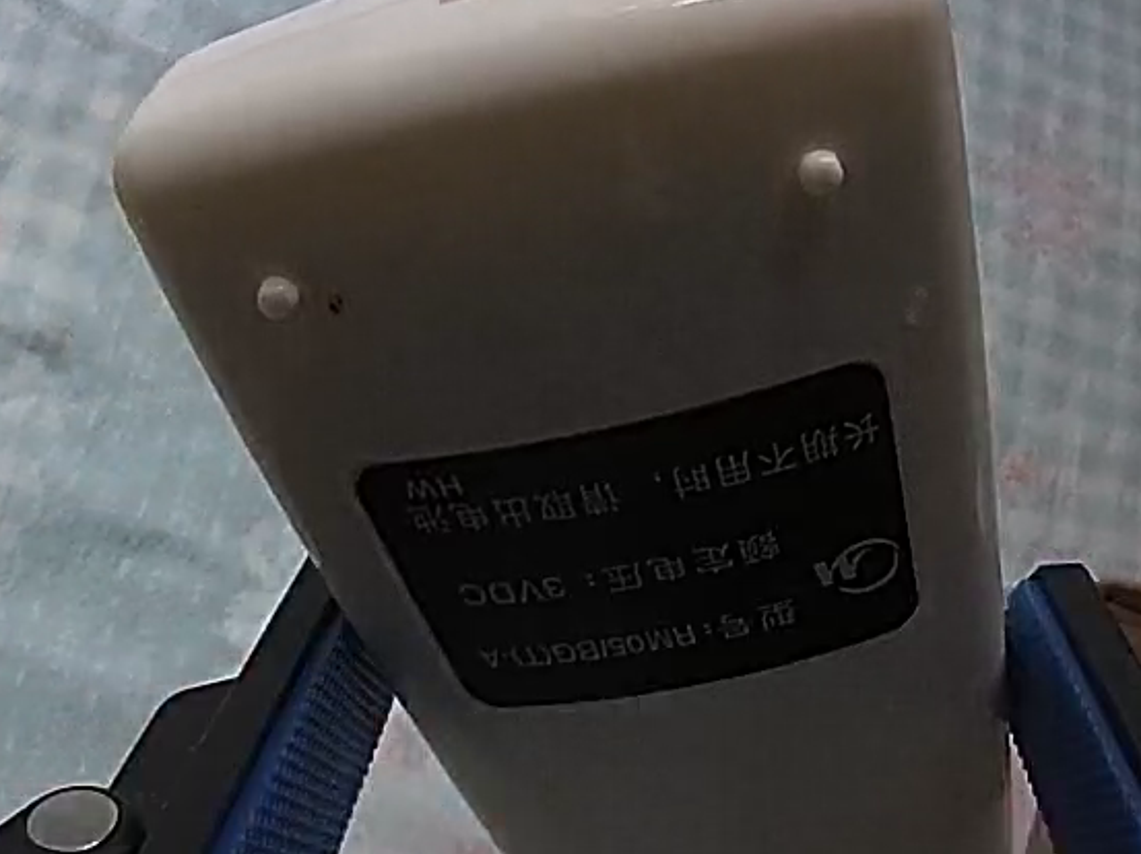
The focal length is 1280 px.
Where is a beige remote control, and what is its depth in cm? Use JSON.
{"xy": [624, 423], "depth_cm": 8.8}
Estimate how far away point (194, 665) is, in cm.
31.3
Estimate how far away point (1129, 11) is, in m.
0.506
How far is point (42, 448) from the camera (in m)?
0.312
